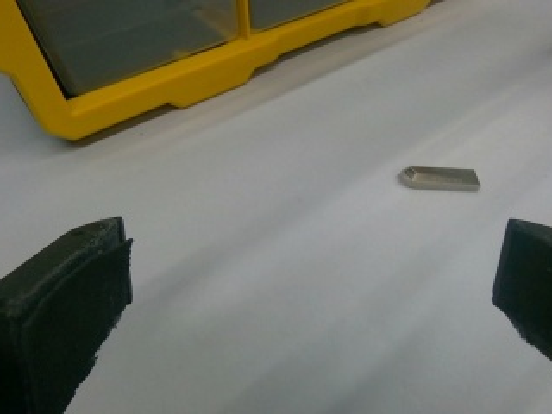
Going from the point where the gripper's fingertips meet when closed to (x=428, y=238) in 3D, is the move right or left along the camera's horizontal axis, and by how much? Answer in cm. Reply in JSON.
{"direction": "right", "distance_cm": 6.2}

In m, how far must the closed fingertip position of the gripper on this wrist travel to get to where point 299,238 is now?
0.063

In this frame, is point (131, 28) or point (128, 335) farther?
point (131, 28)

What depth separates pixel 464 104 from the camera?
0.800 feet

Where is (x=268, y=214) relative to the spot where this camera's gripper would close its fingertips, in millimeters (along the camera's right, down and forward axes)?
(-14, -4, 72)

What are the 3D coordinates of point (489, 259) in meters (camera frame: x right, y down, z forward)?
(0.096, 0.024, 0.167)

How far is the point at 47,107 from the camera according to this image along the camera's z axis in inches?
7.53

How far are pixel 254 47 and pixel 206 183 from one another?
106 mm

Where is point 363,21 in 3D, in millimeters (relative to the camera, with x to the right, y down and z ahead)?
(70, -148, 298)

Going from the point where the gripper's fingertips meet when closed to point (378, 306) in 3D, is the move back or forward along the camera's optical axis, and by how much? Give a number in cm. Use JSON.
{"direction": "forward", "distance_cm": 4.0}

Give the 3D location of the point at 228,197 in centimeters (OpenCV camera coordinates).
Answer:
(-2.4, -0.5, 19.4)

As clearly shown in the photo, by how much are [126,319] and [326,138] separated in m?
0.144

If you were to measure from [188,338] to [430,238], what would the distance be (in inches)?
4.57

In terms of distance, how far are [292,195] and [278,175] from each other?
17 mm

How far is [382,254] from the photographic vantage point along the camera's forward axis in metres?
0.170

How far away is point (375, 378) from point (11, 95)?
28.6 cm

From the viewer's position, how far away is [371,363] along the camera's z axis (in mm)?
139

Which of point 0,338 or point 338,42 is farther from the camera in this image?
point 338,42

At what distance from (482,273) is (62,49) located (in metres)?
0.228

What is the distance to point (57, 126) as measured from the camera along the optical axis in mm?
200

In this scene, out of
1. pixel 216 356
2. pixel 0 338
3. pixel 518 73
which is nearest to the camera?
pixel 0 338

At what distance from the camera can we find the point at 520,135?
222 mm

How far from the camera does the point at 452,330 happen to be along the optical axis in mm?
146

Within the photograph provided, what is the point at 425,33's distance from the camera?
30.9 cm

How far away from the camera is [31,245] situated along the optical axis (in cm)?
17.6

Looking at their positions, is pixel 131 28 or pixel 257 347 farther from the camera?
pixel 131 28

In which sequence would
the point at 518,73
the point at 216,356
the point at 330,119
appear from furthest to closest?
the point at 518,73 → the point at 330,119 → the point at 216,356
